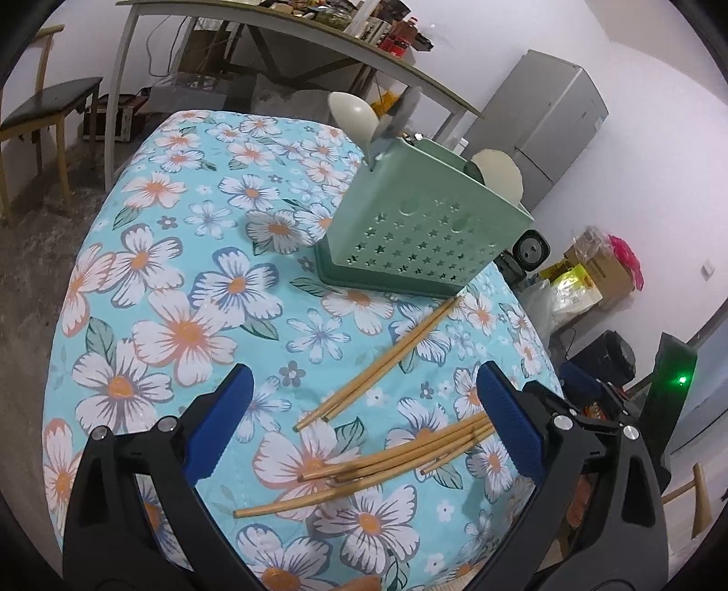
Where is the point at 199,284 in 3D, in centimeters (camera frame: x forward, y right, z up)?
(17.7, -12.0, 0.3)

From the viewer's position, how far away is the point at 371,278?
26.6 cm

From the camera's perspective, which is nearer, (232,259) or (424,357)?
(232,259)

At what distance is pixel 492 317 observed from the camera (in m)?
0.354

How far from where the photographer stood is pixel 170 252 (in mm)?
176

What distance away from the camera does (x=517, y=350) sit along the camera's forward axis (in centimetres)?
33.3

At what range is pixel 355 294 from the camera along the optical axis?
25.2cm

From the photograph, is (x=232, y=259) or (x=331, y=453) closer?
(x=331, y=453)

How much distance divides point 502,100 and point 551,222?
1.091 metres

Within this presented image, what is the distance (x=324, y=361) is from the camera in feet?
0.638

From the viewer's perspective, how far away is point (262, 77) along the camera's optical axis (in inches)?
37.92

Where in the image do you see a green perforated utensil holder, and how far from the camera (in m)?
(419, 227), 0.229 m

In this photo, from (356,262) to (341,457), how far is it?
16.0 cm

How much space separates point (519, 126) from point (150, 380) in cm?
222.4

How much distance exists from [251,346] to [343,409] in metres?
0.074

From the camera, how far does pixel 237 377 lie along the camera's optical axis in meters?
0.094

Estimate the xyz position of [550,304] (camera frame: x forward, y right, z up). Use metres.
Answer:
(1.216, 0.954, -0.079)

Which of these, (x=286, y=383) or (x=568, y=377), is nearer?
(x=286, y=383)
